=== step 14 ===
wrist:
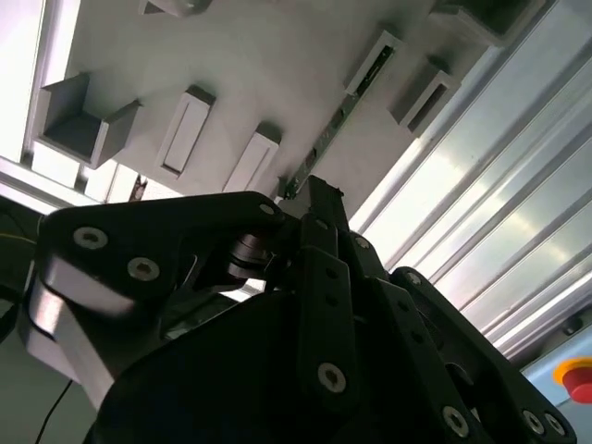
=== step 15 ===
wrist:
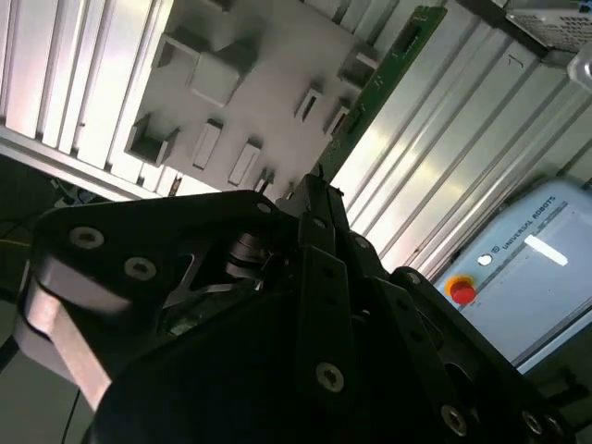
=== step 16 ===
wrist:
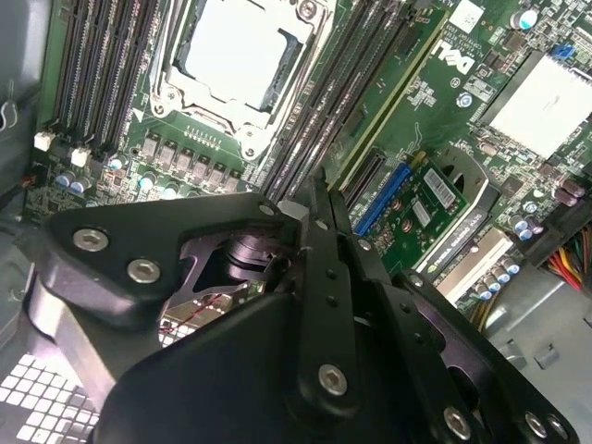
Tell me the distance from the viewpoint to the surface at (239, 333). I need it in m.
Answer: 0.074 meters.
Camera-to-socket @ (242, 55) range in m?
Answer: 0.185 meters.
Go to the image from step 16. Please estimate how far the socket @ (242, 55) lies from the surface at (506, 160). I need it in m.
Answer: 0.165 meters.
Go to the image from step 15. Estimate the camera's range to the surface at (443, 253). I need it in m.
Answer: 0.491 meters.
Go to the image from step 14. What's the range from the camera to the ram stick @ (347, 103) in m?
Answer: 0.215 meters.
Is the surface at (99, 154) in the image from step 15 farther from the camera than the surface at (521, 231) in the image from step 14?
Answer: Yes.
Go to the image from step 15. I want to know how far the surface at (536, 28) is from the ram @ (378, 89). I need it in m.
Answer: 0.263 meters.
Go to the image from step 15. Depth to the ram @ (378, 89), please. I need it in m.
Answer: 0.167 meters.
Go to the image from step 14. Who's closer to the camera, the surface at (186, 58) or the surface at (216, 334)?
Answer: The surface at (216, 334).
